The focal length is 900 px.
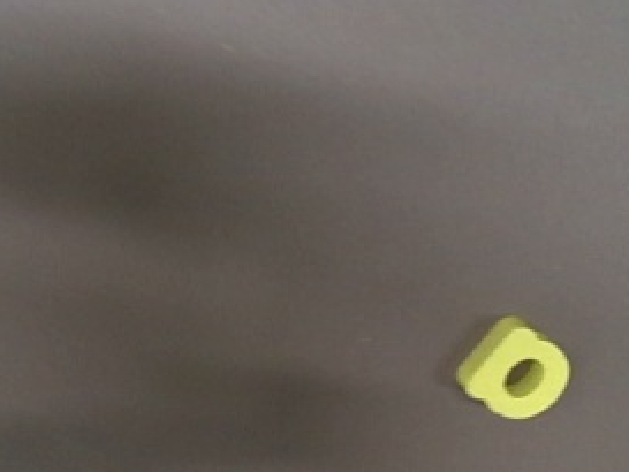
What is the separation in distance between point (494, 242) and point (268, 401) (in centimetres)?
7.4

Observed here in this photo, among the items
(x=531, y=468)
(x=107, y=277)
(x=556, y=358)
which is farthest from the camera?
(x=531, y=468)

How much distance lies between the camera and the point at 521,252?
245mm

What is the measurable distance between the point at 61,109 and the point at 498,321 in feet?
0.42

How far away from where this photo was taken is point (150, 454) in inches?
9.52

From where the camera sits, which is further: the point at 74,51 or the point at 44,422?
the point at 44,422

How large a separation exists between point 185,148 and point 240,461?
91mm

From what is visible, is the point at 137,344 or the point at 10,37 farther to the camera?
the point at 137,344

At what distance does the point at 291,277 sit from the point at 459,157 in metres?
0.05

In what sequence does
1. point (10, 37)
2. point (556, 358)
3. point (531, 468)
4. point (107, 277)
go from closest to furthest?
point (10, 37)
point (107, 277)
point (556, 358)
point (531, 468)

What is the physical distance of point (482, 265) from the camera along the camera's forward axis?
244 mm

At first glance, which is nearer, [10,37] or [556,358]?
[10,37]

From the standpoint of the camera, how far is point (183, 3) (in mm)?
207

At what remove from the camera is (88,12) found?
20.3cm

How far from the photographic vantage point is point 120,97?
21.1 cm

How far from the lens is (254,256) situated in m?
0.23

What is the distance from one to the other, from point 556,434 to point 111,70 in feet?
0.53

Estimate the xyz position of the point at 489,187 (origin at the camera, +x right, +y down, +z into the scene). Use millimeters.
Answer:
(44, -12, 237)

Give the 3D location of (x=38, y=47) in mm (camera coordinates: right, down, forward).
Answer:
(-65, -44, 203)

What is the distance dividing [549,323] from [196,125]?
4.41 inches

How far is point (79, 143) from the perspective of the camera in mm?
212

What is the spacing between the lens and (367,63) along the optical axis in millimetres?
220

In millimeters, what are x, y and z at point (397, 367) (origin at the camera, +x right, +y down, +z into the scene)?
(22, 36, 248)
